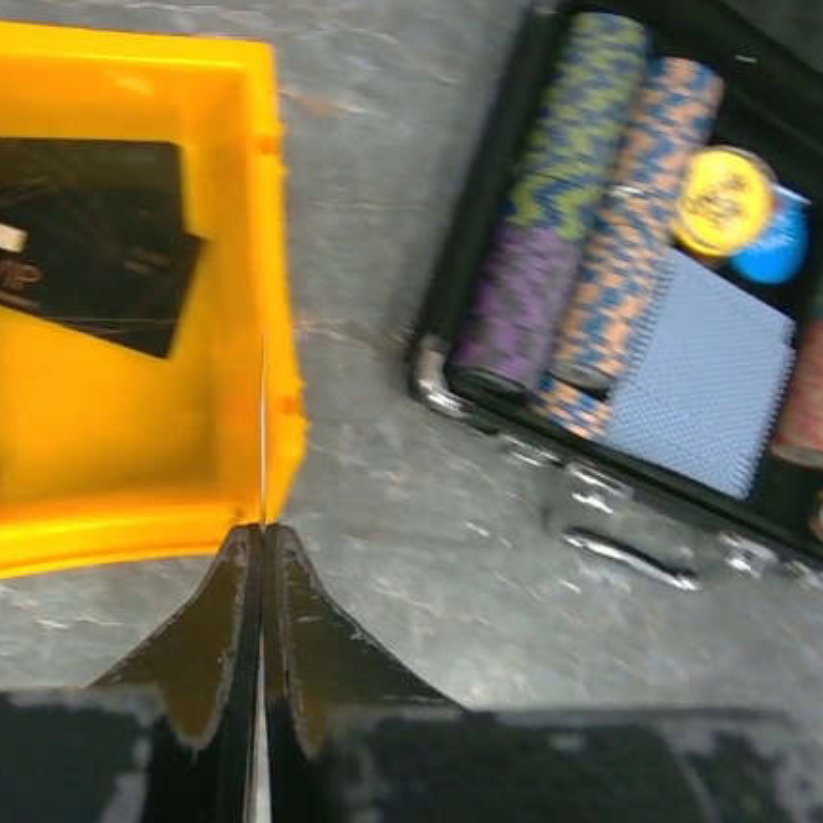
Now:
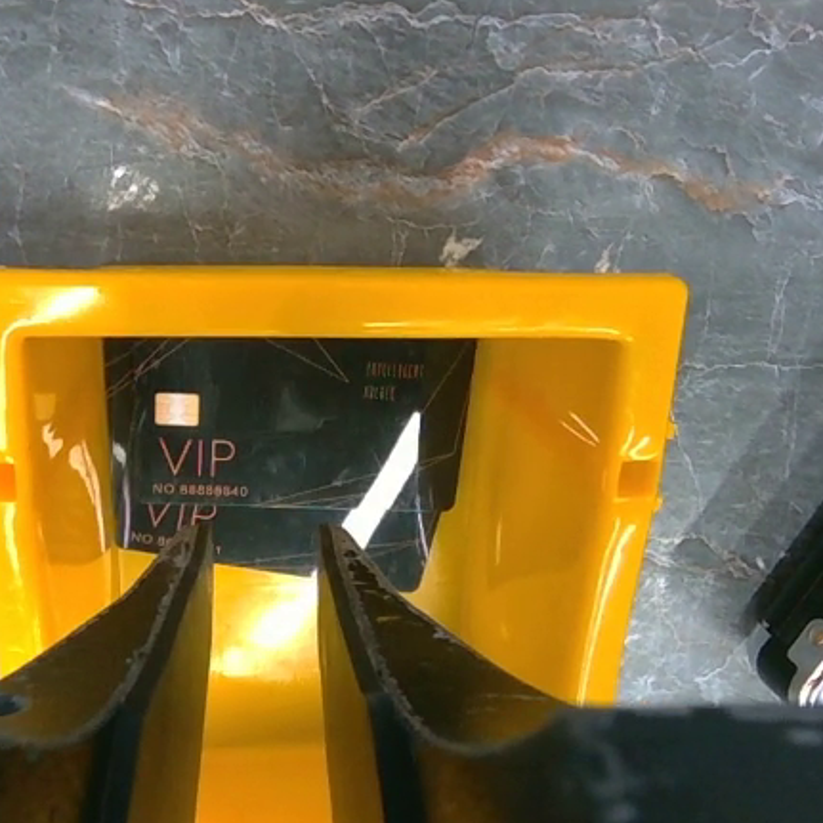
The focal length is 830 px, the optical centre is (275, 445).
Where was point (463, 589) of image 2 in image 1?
[209, 352]
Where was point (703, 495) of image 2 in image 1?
[350, 290]
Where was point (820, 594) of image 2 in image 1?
[425, 329]
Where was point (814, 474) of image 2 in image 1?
[412, 275]
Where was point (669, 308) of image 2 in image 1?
[264, 56]
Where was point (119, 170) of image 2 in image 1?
out of view
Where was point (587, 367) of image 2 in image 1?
[236, 107]
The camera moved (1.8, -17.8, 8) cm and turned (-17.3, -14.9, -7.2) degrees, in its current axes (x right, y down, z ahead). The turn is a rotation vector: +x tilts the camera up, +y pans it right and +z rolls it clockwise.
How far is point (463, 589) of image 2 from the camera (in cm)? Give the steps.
In image 1: (209, 352)
Lens distortion: small
Without the rotation = (209, 352) rotated by (17.3, 14.9, 7.2) degrees = (462, 82)
Disparity in y = 82 - 589 = -507 px
Pixels from centre = 82 - 445 = -363 px
Depth = (focal length * move down - pixels from centre * move ahead) / disparity = (830 * (-17.8) - (-363) * 8) / (-507) = (-14774 - (-2904)) / (-507) = -11870 / (-507) = 23.4 cm
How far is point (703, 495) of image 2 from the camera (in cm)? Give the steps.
In image 1: (350, 290)
Lens distortion: small
Without the rotation = (350, 290) rotated by (17.3, 14.9, 7.2) degrees = (643, 12)
Disparity in y = 12 - 495 = -483 px
Pixels from centre = 12 - 445 = -433 px
Depth = (focal length * move down - pixels from centre * move ahead) / disparity = (830 * (-17.8) - (-433) * 8) / (-483) = (-14774 - (-3464)) / (-483) = -11310 / (-483) = 23.4 cm
